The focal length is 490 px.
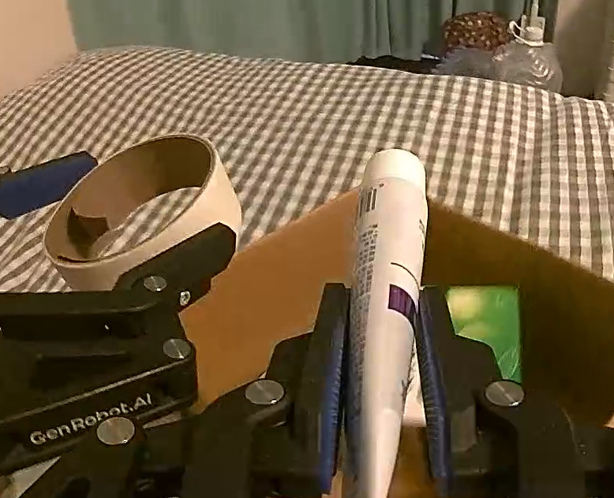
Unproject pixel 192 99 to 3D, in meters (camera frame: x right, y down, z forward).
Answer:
(-0.155, -0.192, 0.616)

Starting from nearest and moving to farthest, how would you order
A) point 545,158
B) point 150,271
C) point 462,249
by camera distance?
point 150,271 < point 462,249 < point 545,158

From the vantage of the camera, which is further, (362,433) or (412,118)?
(412,118)

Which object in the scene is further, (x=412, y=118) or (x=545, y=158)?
(x=412, y=118)

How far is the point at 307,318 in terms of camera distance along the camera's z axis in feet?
1.110

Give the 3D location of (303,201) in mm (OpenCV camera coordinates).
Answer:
(-3, -45, 459)

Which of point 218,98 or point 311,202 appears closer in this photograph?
point 311,202

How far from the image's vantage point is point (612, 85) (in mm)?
1396

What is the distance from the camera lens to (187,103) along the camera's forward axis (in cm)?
61.1

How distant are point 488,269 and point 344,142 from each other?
0.270 m

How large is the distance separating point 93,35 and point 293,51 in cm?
83.4

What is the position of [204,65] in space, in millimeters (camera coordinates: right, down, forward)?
(-162, -270, 689)

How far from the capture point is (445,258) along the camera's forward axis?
0.301 metres

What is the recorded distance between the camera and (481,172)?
17.42 inches

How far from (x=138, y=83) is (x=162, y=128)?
121mm

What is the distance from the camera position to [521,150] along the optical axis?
45.0 cm

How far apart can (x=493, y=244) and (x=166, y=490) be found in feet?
0.773

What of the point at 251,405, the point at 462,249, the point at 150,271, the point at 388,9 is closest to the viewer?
the point at 251,405

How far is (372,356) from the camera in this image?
10.3 centimetres

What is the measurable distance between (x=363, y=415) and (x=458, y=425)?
0.024m

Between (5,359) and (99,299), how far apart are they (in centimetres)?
3.2

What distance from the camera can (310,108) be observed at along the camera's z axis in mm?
560

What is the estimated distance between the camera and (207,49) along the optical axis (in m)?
1.239
